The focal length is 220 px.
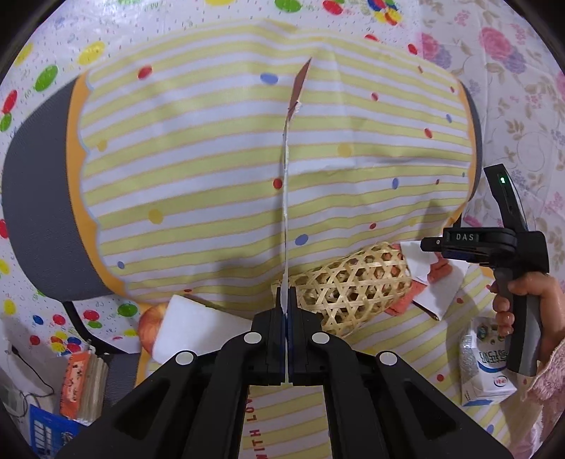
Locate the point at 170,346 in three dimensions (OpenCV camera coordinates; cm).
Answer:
(-9.7, 9.0, 15.1)

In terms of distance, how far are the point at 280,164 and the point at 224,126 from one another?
5.7 cm

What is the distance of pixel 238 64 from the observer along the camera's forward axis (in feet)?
0.453

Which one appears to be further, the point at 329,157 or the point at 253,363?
the point at 329,157

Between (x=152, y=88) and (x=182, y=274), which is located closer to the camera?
(x=152, y=88)

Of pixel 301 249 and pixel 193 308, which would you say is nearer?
pixel 193 308

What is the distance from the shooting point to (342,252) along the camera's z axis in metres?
0.259

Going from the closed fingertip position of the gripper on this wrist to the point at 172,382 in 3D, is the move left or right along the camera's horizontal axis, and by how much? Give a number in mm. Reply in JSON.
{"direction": "left", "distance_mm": 35}

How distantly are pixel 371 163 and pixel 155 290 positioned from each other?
0.274m

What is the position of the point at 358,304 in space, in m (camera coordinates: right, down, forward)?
(0.067, 0.057, 0.182)

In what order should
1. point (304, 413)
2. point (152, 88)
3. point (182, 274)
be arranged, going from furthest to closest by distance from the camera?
point (182, 274) → point (304, 413) → point (152, 88)

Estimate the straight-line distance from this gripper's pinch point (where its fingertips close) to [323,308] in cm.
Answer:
6.6

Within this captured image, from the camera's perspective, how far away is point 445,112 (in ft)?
0.730

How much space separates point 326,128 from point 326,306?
161 millimetres

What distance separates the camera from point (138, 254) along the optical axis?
0.177 meters

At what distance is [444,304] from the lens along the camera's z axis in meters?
0.241

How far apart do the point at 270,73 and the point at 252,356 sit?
0.200 m

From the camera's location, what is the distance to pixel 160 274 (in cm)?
19.5

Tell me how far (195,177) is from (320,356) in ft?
0.513

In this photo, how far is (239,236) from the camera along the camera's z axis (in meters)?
0.194

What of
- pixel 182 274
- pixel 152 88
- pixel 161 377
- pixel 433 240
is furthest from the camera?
pixel 433 240

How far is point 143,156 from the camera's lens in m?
0.145

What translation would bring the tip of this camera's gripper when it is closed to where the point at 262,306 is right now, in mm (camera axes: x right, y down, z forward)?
(-26, 43, 119)

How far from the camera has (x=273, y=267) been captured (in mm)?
226

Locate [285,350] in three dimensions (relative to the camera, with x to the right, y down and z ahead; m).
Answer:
(0.000, 0.043, 0.079)

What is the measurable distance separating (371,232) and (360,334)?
12.5 centimetres

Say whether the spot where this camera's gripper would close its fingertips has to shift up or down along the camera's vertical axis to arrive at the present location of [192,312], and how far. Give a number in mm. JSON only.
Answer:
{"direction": "down", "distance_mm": 34}
